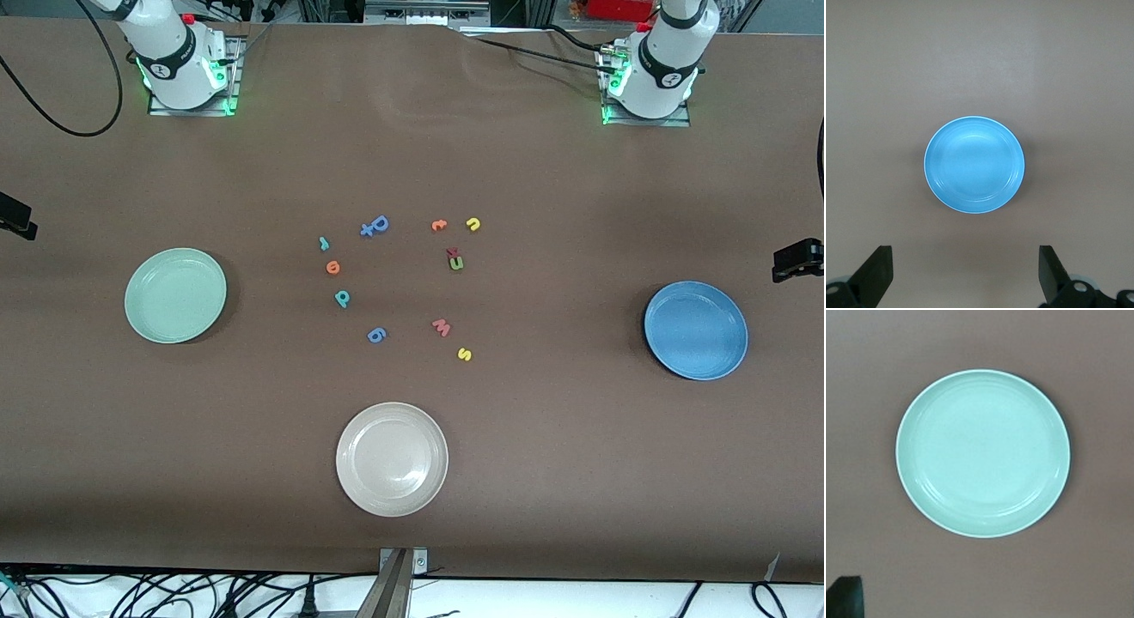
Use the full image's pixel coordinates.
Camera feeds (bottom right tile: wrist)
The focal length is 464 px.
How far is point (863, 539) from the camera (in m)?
0.578
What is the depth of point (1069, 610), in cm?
58.8
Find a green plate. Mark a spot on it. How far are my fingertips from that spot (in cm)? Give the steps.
Where the fingertips would meet: pixel (1003, 590), depth ≈ 16.4 cm
Green plate: pixel (984, 455), depth ≈ 54.6 cm
Ahead = object depth - fingertip depth = 54.6 - 16.4 = 38.2 cm
Right of the fingertips ≈ -4.8 cm
Down from the fingertips ≈ -2.0 cm
Total distance = sqrt(ahead^2 + right^2 + down^2) = sqrt(38.2^2 + (-4.8)^2 + (-2.0)^2) = 38.6 cm
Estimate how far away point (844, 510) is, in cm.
57.1
